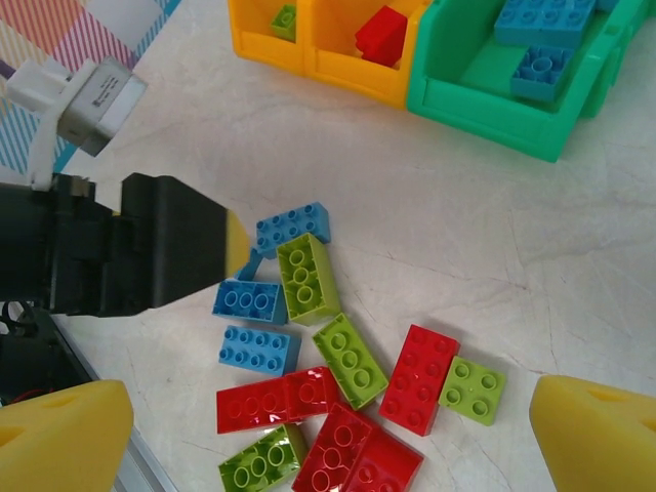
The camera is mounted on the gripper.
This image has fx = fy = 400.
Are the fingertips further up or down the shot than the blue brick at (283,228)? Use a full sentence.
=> The fingertips are further down in the shot.
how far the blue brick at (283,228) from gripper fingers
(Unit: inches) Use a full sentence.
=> Measured from the fingertips, the blue brick at (283,228) is 10.5 in away.
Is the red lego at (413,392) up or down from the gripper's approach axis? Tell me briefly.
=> Move down.
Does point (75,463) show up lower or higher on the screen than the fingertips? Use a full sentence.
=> In the image, point (75,463) appears lower than the fingertips.
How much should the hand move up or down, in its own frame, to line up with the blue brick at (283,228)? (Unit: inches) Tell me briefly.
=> Go 2.7 in down.
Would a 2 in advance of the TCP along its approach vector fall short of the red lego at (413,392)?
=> yes
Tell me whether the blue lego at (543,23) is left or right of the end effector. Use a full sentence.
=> Compared with the jaws, the blue lego at (543,23) is off to the right.
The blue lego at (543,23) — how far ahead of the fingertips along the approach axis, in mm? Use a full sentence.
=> Looking down the gripper's axis, the fingertips are behind the blue lego at (543,23) by 282 mm.
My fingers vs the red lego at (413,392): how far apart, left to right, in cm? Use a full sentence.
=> The off-center distance of the red lego at (413,392) from the gripper centerline is 5.6 cm to the right.
